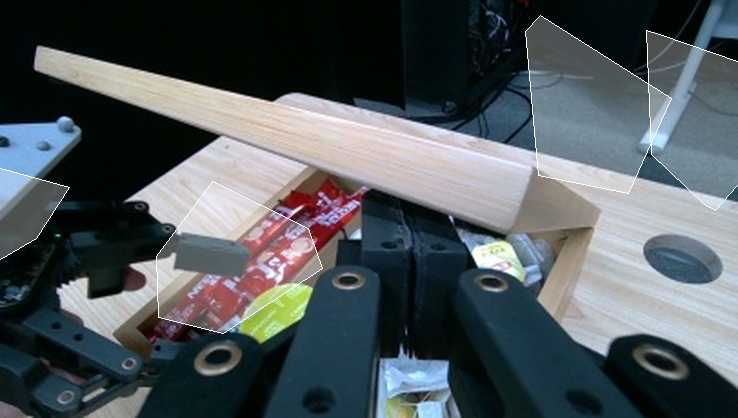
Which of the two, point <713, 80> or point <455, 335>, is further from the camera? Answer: Point <713, 80>.
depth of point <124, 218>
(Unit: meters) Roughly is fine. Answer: 0.2 metres.
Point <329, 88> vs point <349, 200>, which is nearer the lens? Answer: Point <349, 200>.
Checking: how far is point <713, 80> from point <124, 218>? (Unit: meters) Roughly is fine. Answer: 2.1 metres.
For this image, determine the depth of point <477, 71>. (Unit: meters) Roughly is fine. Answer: 1.7 metres.
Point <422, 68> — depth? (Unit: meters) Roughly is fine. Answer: 1.6 metres.
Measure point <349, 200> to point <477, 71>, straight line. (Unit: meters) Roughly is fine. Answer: 1.5 metres.
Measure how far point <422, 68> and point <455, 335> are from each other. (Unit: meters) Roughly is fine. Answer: 1.7 metres.
